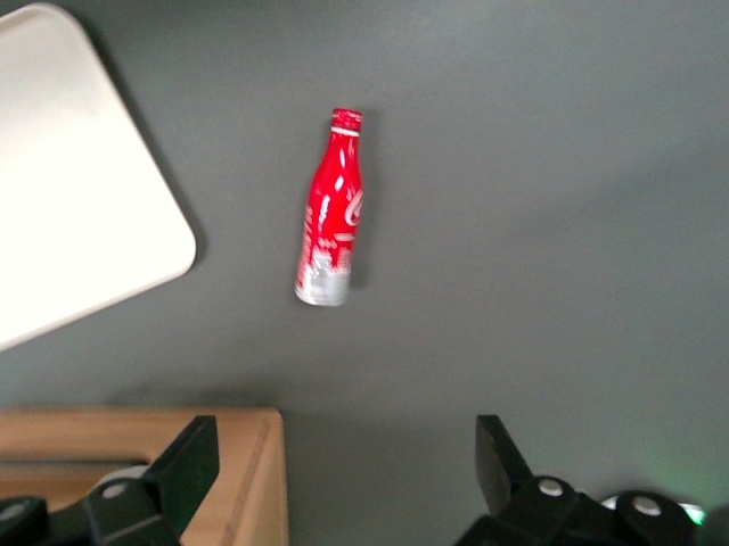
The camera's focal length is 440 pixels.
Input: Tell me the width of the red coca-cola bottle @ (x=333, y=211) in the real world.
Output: 5.2cm
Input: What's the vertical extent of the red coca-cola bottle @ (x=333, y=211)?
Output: 3.9cm
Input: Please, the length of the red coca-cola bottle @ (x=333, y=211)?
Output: 18.9cm
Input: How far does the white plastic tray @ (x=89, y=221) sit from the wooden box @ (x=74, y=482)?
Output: 25.0cm
